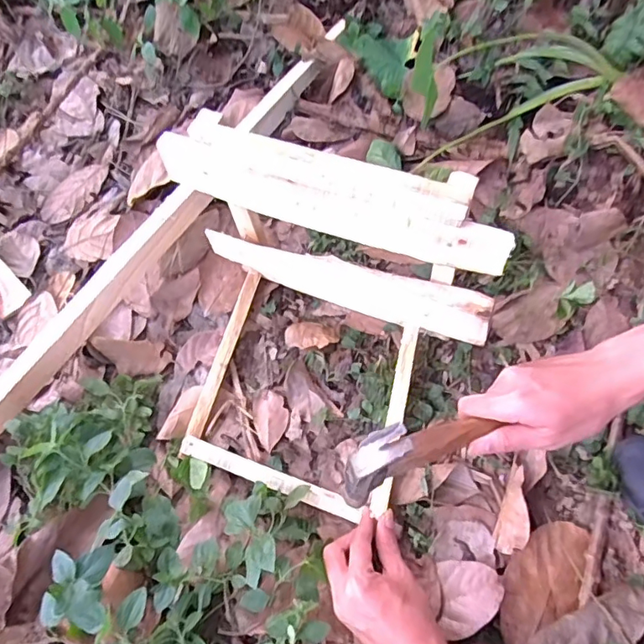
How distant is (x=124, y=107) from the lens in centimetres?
87.8

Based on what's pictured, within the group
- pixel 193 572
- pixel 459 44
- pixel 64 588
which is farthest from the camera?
pixel 459 44

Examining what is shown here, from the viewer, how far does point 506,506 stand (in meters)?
0.521

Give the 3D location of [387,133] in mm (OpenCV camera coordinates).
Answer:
(92, -264, 742)

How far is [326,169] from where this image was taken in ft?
1.504

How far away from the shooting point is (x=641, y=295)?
23.75 inches

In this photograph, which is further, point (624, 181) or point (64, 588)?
point (624, 181)

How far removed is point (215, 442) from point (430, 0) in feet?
2.233

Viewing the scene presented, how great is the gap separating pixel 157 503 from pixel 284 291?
30.3 cm

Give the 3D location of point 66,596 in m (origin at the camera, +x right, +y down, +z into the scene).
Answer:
(-0.214, 0.230, 0.442)

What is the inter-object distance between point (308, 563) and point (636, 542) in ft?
1.038

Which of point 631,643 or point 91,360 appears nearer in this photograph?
point 631,643

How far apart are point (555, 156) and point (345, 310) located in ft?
1.065

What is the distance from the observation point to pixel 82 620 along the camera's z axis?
440 mm

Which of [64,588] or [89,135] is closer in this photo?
[64,588]

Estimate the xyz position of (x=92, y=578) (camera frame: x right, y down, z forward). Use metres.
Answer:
(-0.201, 0.225, 0.463)

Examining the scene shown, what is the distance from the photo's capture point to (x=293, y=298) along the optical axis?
70.0 centimetres

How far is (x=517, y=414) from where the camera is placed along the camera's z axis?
42.2cm

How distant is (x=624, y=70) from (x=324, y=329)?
488 mm

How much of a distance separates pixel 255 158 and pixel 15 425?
36.5 centimetres

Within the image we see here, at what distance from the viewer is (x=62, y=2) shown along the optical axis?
0.766 metres

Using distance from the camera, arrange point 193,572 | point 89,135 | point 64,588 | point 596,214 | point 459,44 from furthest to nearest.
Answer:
point 89,135 → point 459,44 → point 596,214 → point 193,572 → point 64,588

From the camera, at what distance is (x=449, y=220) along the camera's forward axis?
1.467 feet
